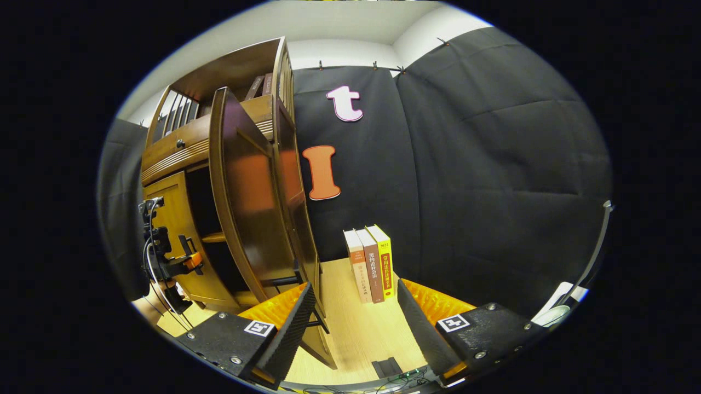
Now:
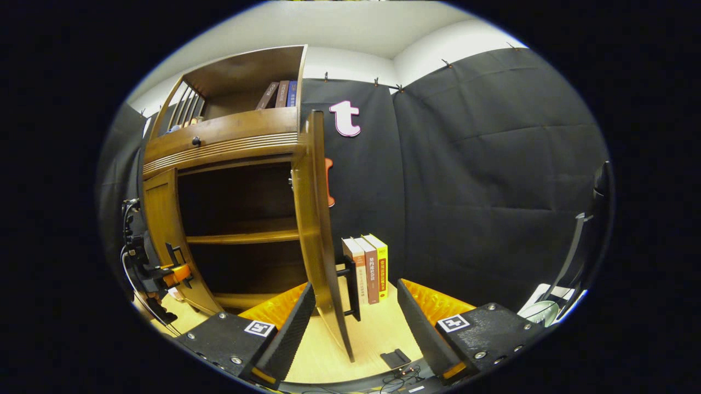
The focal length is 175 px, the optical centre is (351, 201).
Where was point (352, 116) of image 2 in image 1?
[353, 100]
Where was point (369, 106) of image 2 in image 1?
[370, 89]
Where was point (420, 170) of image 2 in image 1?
[432, 153]
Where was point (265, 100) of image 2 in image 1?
[251, 94]
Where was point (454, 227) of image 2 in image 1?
[472, 215]
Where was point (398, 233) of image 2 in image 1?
[413, 223]
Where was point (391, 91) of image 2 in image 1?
[392, 73]
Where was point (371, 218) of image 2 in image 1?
[381, 207]
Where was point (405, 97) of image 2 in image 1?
[408, 77]
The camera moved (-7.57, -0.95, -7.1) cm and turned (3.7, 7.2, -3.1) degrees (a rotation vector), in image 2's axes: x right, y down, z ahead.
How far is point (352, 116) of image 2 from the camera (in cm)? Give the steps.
Same point in image 1: (353, 100)
Lens distortion: too large to triangulate
Depth by eye ≈ 99.5 cm
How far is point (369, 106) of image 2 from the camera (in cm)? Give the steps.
Same point in image 1: (370, 89)
Lens distortion: too large to triangulate
Depth by eye ≈ 103.2 cm
